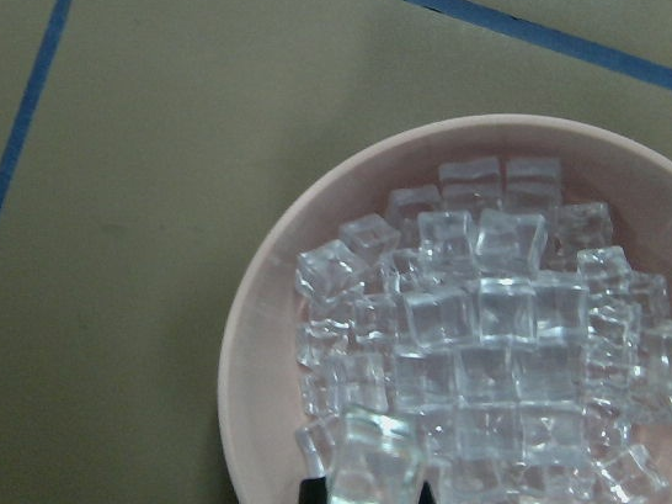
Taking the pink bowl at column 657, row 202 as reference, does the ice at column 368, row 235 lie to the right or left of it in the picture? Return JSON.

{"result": "left"}

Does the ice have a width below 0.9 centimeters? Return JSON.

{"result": false}

